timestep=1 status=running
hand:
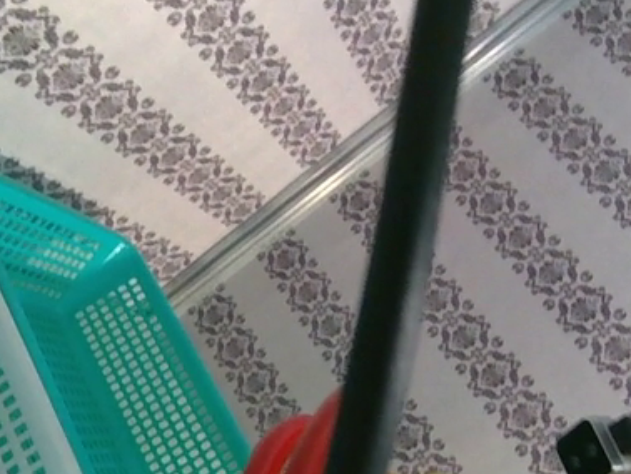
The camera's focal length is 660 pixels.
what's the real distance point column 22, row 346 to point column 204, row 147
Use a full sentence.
A straight line from point column 22, row 346 to point column 204, row 147 would be 39.6 cm long.
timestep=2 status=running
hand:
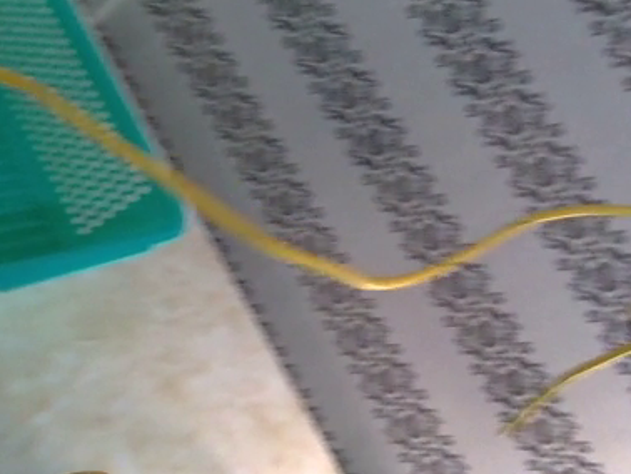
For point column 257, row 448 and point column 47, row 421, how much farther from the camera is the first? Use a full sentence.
How much farther point column 257, row 448 is than point column 47, row 421 from the camera: 16.0 cm.
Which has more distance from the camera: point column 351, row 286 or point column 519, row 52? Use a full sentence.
Of point column 519, row 52 and point column 351, row 286, the one farther from the camera is point column 351, row 286.
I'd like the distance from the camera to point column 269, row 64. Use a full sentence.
Relative to the camera, point column 269, row 64 sits at a depth of 76.3 cm.
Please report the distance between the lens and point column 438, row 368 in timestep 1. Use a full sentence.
Point column 438, row 368 in timestep 1 is at a depth of 83.0 cm.
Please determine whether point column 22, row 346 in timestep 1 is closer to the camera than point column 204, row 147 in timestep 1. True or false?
True
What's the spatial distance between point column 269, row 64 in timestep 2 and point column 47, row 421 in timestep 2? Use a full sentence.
The distance separating point column 269, row 64 in timestep 2 and point column 47, row 421 in timestep 2 is roughly 46.2 cm.
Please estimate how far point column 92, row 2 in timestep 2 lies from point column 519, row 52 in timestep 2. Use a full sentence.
Going straight from point column 92, row 2 in timestep 2 to point column 519, row 52 in timestep 2 covers 52.5 cm.
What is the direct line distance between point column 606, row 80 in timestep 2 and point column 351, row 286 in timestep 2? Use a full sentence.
Point column 606, row 80 in timestep 2 and point column 351, row 286 in timestep 2 sit about 33.8 cm from each other.
